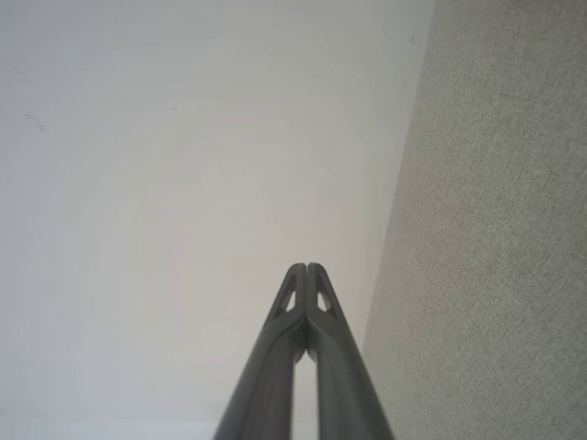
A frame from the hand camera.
is the spot at (214,83) nearer to camera compared to the spot at (523,376)
Return a boolean.

false

is the spot at (196,346) nearer to camera compared to the spot at (192,204)
Return a boolean.

false

is the spot at (506,69) nearer to camera compared to the spot at (376,39)
Return a boolean.

true

